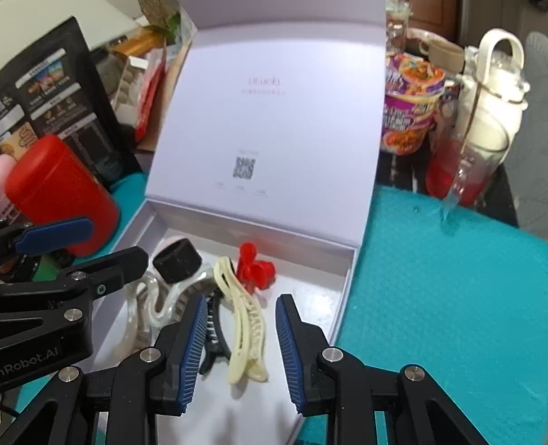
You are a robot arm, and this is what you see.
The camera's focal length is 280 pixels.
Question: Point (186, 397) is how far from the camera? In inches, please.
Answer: about 2.6 inches

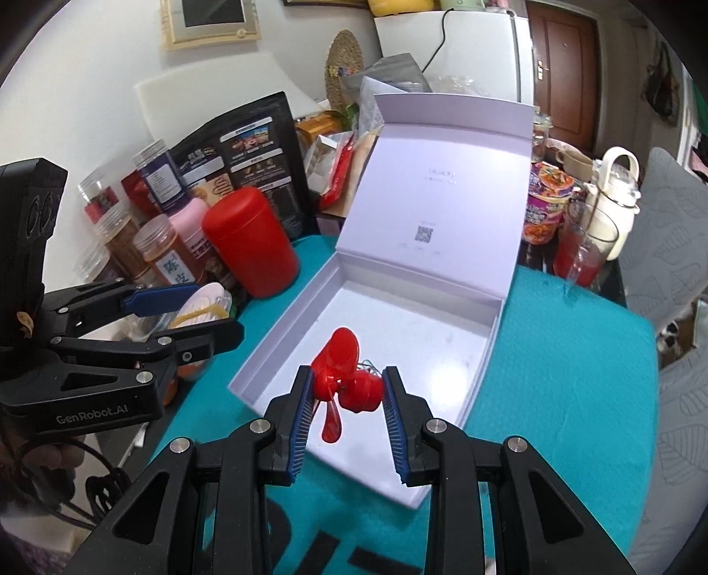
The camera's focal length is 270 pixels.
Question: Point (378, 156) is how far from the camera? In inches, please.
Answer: about 13.7 inches

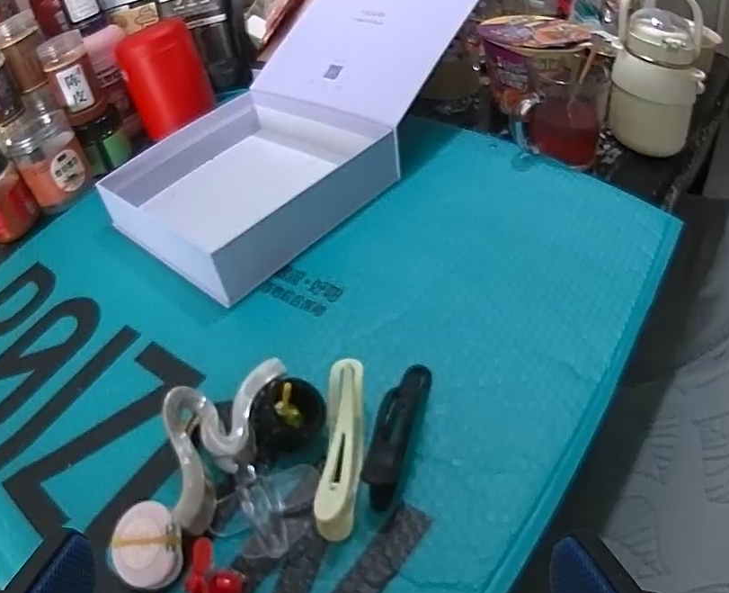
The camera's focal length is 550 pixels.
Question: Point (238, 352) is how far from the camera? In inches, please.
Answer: about 16.3 inches

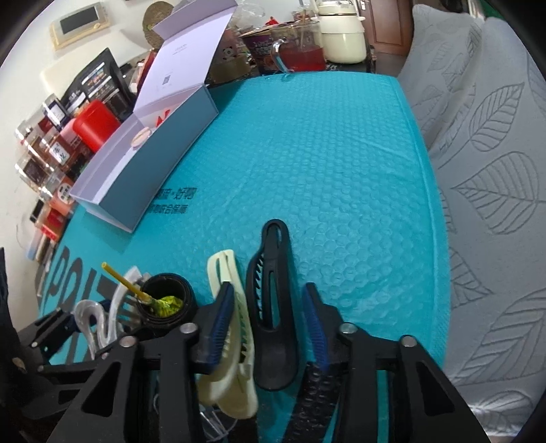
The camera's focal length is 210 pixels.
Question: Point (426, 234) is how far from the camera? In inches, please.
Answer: about 4.5 inches

